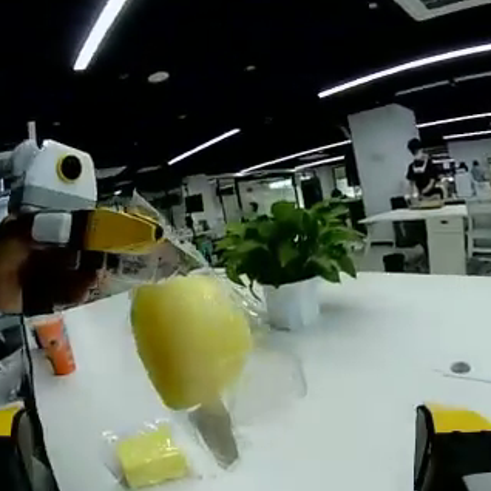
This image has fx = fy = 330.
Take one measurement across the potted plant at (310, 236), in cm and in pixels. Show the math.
Physical span ~ 28.6 cm
Edges: (260, 283), (342, 207)
Apparent span = sqrt((342 - 260)**2 + (283 - 207)**2) = 112 px
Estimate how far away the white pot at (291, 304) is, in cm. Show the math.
Physical span ~ 12.6 cm
Edges: (268, 309), (317, 302)
Apparent span = sqrt((317 - 268)**2 + (309 - 302)**2) = 49 px
Depth = focal length * physical span / apparent span = 330 * 12.6 / 49 = 84.9 cm
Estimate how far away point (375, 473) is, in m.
0.30
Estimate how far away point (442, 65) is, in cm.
309.4
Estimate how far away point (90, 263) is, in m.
0.23
